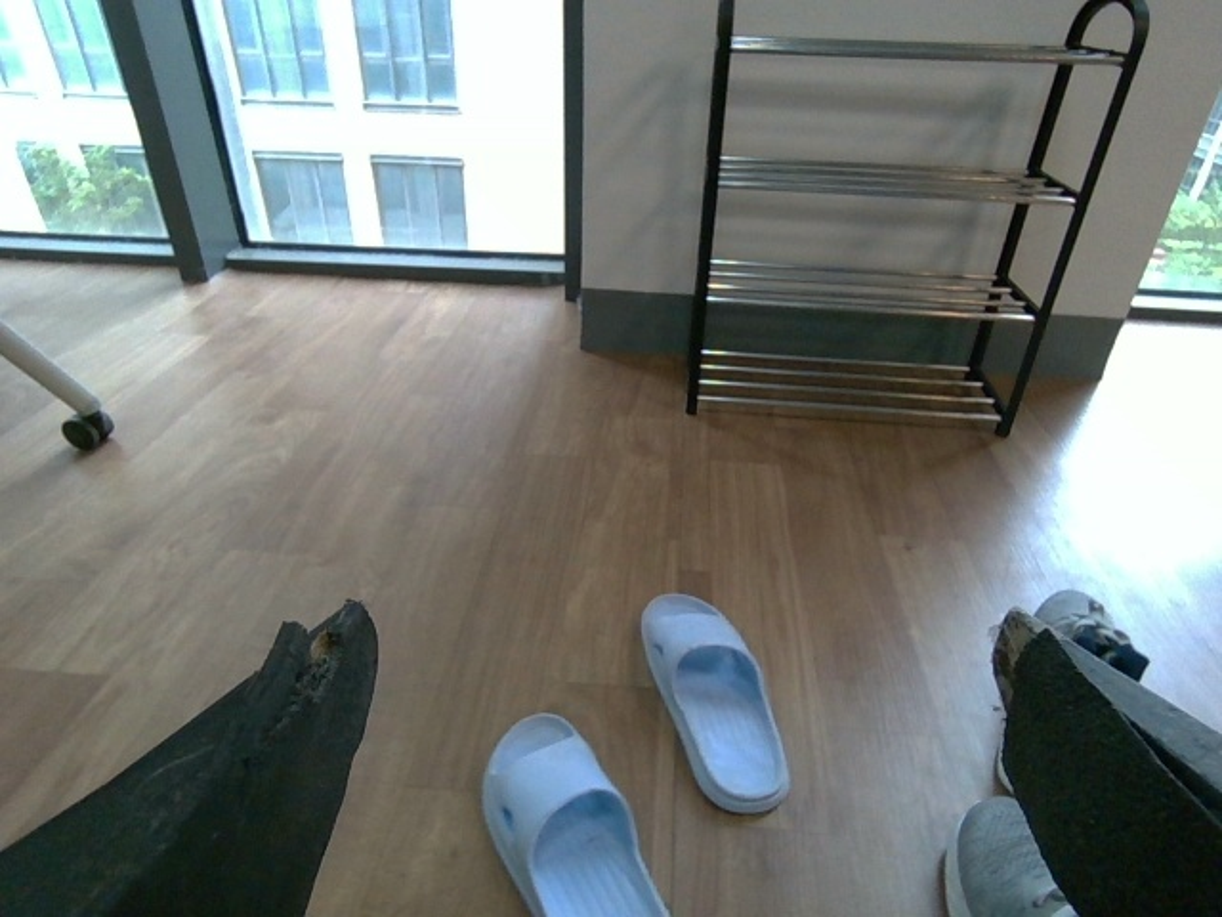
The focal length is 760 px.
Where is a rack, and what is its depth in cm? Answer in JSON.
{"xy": [787, 383], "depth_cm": 126.4}
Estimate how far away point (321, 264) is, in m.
1.80
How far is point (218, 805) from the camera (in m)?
0.07
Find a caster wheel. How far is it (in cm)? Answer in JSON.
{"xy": [90, 430], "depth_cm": 111.6}
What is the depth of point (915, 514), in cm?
96.3
